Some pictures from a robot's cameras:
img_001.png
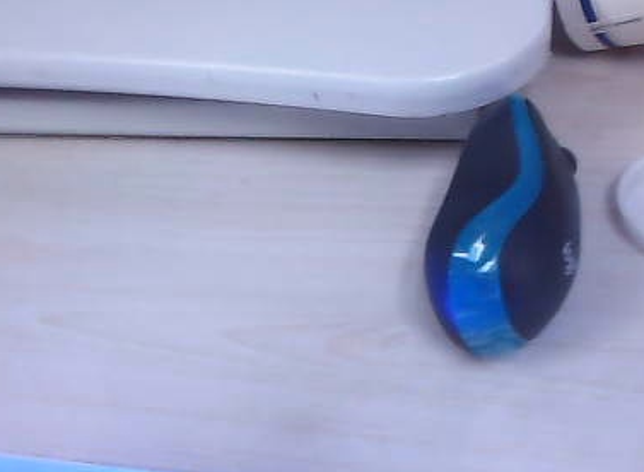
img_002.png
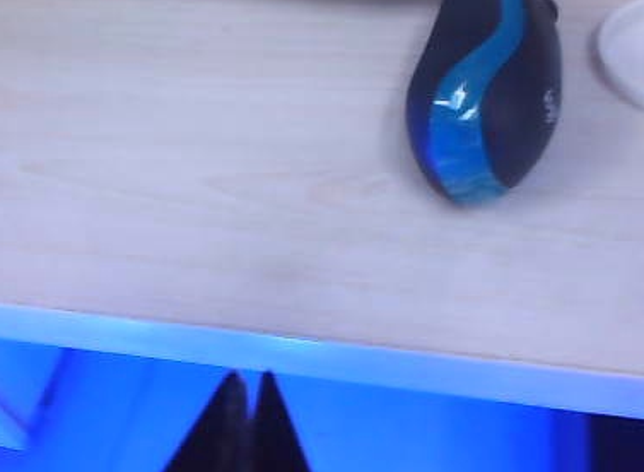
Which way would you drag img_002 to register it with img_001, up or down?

Down

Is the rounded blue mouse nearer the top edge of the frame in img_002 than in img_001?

Yes

